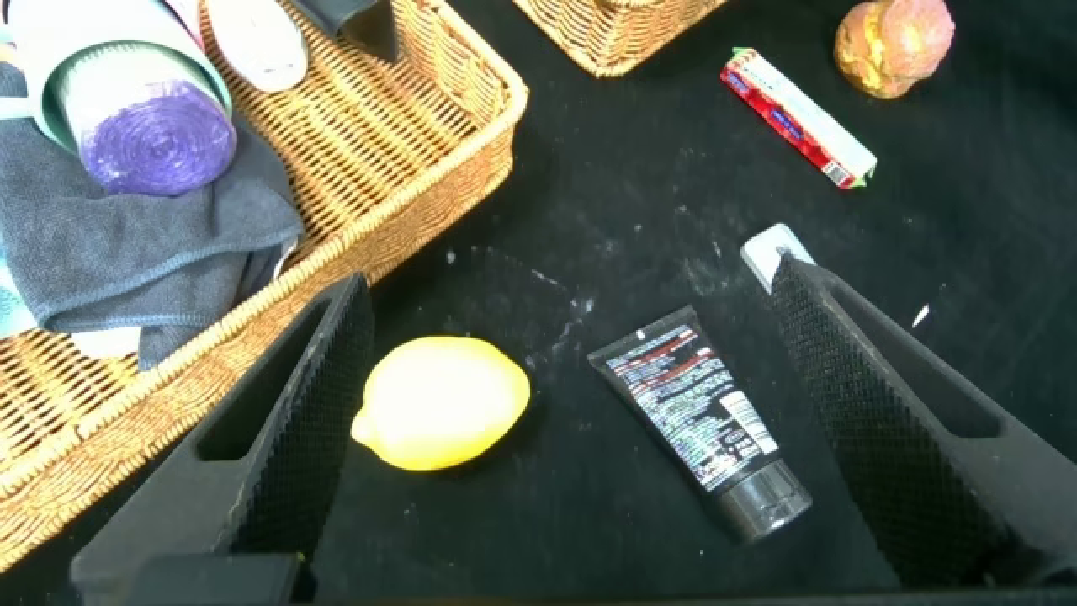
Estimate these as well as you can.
To pick up the lemon, how wide is it across? (in inches) Answer: 2.6 inches wide.
